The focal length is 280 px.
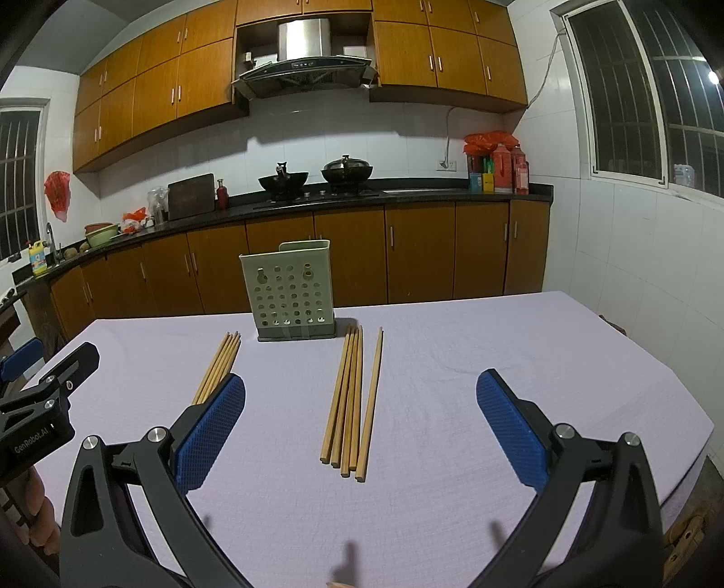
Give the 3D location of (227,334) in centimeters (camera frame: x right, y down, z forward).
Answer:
(-23.6, 7.2, 44.9)

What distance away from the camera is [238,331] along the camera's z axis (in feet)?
1.521

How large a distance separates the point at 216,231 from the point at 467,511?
160.1cm

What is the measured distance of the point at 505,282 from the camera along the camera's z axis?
1.689 m

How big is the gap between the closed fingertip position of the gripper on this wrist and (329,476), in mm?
154

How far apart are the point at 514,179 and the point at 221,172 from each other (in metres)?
2.101

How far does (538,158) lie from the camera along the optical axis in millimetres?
1514

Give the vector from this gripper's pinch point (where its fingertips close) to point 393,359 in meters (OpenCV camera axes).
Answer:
(0.042, 0.054, 0.248)

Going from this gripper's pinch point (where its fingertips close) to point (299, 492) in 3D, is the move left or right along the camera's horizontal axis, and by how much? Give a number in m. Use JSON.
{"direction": "left", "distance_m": 0.055}

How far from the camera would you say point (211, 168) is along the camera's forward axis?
1.733 meters

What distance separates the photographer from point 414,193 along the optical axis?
1.516 m

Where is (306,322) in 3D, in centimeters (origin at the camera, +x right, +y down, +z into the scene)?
(-8.6, 4.5, 42.7)

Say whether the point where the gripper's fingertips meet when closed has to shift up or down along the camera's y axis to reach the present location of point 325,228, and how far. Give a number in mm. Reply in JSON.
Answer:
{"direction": "up", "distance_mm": 384}

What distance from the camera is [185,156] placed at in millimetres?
1661

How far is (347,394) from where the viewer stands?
31.6 centimetres

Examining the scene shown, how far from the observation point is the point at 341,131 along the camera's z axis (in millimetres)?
1757

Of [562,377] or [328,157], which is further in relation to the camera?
[328,157]

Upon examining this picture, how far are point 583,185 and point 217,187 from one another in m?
2.480

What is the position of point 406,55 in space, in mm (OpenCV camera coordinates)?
(278, -1504, 1265)

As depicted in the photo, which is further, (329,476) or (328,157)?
(328,157)

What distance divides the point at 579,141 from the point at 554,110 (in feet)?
1.005

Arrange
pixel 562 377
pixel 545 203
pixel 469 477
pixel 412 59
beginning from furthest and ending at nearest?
pixel 545 203
pixel 412 59
pixel 562 377
pixel 469 477

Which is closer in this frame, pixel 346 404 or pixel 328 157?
pixel 346 404

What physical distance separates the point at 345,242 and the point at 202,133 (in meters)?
1.484

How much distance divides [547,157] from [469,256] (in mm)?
948

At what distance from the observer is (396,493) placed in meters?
0.191

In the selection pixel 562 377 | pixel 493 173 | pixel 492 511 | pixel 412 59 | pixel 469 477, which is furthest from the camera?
pixel 493 173
